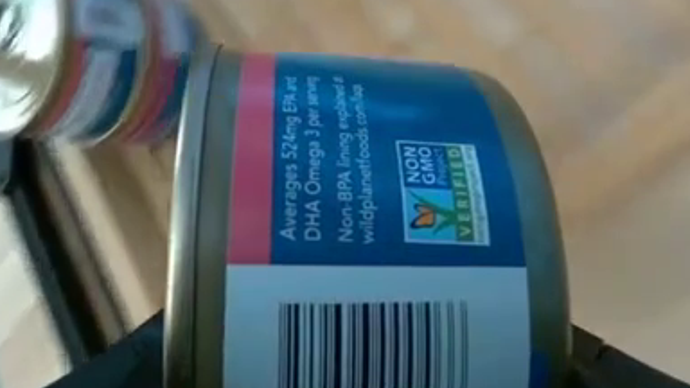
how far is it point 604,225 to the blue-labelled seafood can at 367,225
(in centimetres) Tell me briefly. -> Just about 13.9cm.
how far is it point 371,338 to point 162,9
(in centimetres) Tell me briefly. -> Just about 22.3cm.
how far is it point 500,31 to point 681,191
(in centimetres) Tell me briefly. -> Just about 7.5cm.
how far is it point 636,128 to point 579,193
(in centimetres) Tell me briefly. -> Just about 2.5cm.
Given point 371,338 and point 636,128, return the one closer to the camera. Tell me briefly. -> Point 371,338 is in front.
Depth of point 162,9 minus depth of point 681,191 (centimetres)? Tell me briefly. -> Approximately 6.5cm.
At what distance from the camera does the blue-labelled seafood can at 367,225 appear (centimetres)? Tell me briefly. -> Close to 7.0cm.
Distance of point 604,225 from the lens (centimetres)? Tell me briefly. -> Point 604,225 sits about 18.6cm away.
